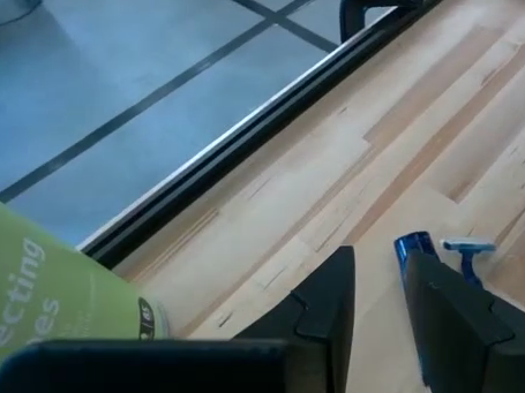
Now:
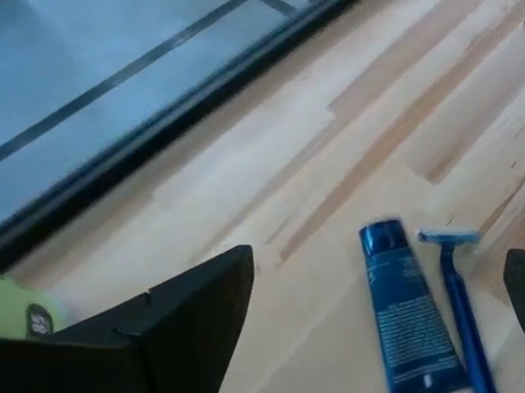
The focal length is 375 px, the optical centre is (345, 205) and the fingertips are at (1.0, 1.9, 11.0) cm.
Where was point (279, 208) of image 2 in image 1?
[327, 222]
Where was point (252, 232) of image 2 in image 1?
[305, 242]
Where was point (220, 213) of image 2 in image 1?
[278, 227]
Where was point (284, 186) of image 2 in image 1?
[329, 203]
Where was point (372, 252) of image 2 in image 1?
[405, 258]
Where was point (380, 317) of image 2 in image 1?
[413, 312]
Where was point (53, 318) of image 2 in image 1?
[152, 309]
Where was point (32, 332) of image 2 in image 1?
[143, 319]
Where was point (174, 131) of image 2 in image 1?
[234, 159]
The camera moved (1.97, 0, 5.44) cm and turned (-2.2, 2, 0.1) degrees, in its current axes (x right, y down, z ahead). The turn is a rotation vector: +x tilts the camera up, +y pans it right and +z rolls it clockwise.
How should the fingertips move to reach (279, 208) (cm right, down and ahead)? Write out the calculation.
Match in image 1: (327, 222)
Lens distortion: small
Without the rotation = (327, 222) rotated by (2.2, -2, -0.1) degrees = (314, 208)
Parallax in x = 314 - 279 = 35 px
Pixels from centre = 314 - 345 = -31 px
Depth = (focal length × move right - pixels from centre × move ahead) / parallax = (375 × 1.97 - (-31) × 5.44) / 35 = (738.75 - (-168.64)) / 35 = 907.39 / 35 = 25.9 cm
Right of the camera = (x - centre x) × depth / focal length = (279 - 345) × 25.9 / 375 = -4.6 cm
Down from the camera = (y - centre y) × depth / focal length = (208 - 205) × 25.9 / 375 = 0.2 cm
From the fingertips = (right, down, depth) - fingertips = (-4.6, 0.2, 25.9) - (1.0, 1.9, 11.0) = (-5.6, -1.7, 14.9) cm
If I closed now, would that point be between the fingertips? no
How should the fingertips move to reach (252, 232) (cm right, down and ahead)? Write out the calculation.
Match in image 1: (305, 242)
Lens distortion: small
Without the rotation = (305, 242) rotated by (2.2, -2, -0.1) degrees = (292, 228)
Parallax in x = 292 - 252 = 40 px
Pixels from centre = 292 - 345 = -53 px
Depth = (focal length × move right - pixels from centre × move ahead) / parallax = (375 × 1.97 - (-53) × 5.44) / 40 = (738.75 - (-288.32)) / 40 = 1027.07 / 40 = 25.7 cm
Right of the camera = (x - centre x) × depth / focal length = (252 - 345) × 25.7 / 375 = -6.4 cm
Down from the camera = (y - centre y) × depth / focal length = (232 - 205) × 25.7 / 375 = 1.9 cm
From the fingertips = (right, down, depth) - fingertips = (-6.4, 1.9, 25.7) - (1.0, 1.9, 11.0) = (-7.4, 0.0, 14.7) cm
If I closed now, would that point be between the fingertips? no
